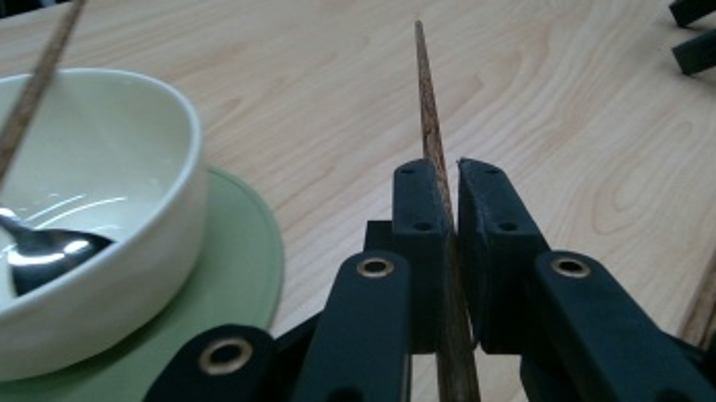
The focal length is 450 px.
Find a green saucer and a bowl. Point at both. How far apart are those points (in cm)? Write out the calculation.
Green saucer: at (228, 293), depth ≈ 18.5 cm
Bowl: at (106, 170), depth ≈ 19.8 cm
Gap across the image ≈ 7.9 cm
Depth gap = 19.8 - 18.5 = 1.3 cm
Straight-line distance = sqrt(gap across the image^2 + depth gap^2) = sqrt(7.9^2 + 1.3^2) = 8.0 cm
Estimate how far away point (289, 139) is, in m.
0.264
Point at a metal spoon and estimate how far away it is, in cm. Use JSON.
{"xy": [48, 250], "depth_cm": 16.3}
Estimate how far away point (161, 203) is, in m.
0.132
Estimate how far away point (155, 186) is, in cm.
19.7
